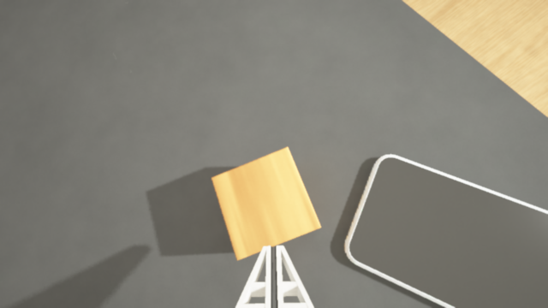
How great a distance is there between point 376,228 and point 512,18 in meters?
1.40

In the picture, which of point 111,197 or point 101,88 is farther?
point 101,88

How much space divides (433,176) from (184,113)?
0.19 meters

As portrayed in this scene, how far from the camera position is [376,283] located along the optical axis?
0.534 ft

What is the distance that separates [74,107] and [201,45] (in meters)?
0.12

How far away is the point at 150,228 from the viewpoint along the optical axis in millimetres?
191

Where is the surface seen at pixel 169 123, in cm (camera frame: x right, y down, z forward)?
(-8.5, -2.5, 21.2)

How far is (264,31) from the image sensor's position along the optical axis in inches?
8.75

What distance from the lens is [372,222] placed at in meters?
0.16

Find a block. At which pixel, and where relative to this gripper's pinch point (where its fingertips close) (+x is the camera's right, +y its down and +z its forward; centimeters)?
[264, 204], offset (-0.5, -1.4, 2.9)

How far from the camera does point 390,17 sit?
21.0 centimetres

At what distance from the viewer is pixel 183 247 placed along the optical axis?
18.4 centimetres

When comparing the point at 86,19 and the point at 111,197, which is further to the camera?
the point at 86,19

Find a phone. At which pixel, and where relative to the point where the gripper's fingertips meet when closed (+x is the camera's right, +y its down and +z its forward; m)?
[449,239], offset (0.105, 0.011, 0.046)

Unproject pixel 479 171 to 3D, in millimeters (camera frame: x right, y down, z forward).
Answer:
(134, 11, 171)

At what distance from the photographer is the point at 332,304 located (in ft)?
0.54

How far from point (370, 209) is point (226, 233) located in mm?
98

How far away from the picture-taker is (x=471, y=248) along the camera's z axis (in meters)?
0.15

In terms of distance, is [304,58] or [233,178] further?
[304,58]
